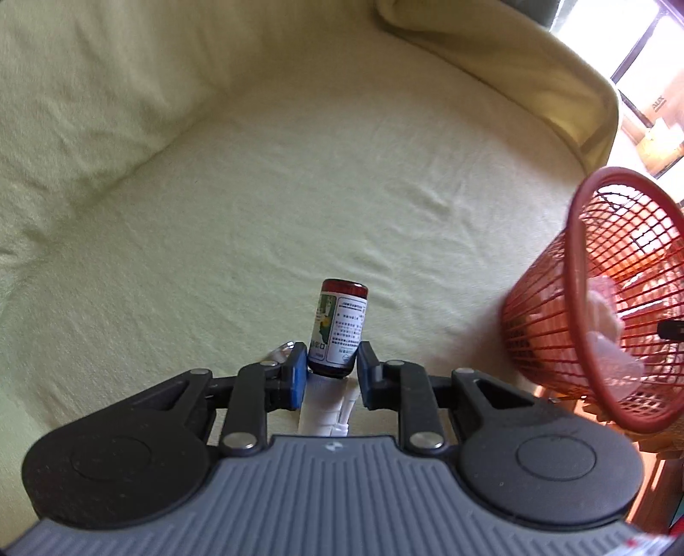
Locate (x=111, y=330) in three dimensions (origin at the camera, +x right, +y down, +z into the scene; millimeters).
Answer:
(-233, 53, 265)

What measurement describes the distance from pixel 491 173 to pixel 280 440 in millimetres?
439

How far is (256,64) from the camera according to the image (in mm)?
371

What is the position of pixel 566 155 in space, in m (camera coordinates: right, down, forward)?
(0.426, -0.233, 0.459)

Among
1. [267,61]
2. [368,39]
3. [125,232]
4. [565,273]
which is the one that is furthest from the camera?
[368,39]

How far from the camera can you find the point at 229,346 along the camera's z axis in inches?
11.00

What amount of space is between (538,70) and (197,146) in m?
0.593

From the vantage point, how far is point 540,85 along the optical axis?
43.7 cm

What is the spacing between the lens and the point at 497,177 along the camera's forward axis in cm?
39.4

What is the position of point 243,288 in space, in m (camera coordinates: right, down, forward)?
(-0.092, 0.009, 0.298)

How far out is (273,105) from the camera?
379mm

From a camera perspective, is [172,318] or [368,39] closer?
[172,318]

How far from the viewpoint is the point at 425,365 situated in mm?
296

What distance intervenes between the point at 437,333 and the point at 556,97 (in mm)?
526

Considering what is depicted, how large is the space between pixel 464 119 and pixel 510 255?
232 mm

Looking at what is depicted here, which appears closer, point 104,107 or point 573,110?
point 104,107

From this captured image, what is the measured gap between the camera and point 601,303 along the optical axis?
0.215 meters

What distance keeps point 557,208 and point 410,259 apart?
27.8 cm

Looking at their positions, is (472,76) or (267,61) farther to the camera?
(472,76)

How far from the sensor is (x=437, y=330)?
30.9cm

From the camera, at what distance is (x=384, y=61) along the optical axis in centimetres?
45.4

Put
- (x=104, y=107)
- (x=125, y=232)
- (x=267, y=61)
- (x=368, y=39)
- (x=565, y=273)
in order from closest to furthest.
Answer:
(x=565, y=273)
(x=104, y=107)
(x=125, y=232)
(x=267, y=61)
(x=368, y=39)

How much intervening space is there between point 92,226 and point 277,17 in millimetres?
368
